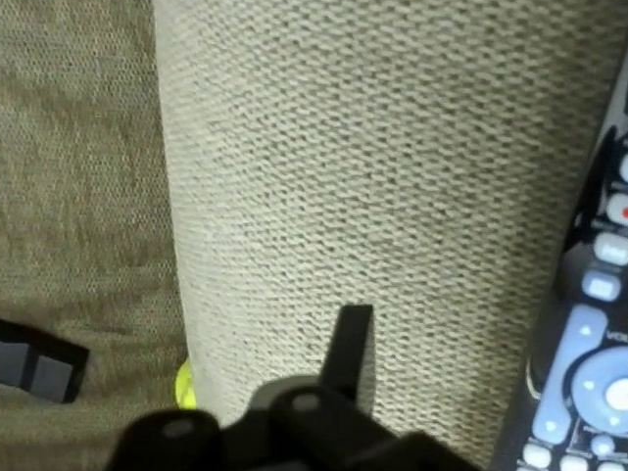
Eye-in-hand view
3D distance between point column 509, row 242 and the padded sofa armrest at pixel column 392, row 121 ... 4.5cm
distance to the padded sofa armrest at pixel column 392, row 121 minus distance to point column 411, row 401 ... -3.1cm
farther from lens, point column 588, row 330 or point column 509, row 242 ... Point column 509, row 242
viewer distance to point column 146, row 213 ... 51.4cm
